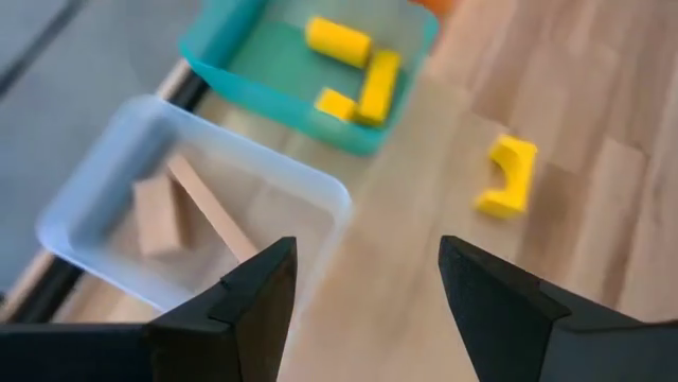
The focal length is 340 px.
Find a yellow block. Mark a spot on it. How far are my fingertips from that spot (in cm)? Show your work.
Where the fingertips would meet: at (373, 254), depth ≈ 11.0 cm
Yellow block: at (340, 41), depth ≈ 31.7 cm
Ahead = object depth − fingertip depth = 31.7 − 11.0 = 20.7 cm
Right of the fingertips ≈ -1.1 cm
Down from the fingertips ≈ -16.0 cm
Distance = √(ahead² + right² + down²) = √(20.7² + (-1.1)² + (-16.0)²) = 26.2 cm
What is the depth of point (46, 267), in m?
0.27
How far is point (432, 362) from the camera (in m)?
0.26
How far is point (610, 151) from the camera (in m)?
0.31
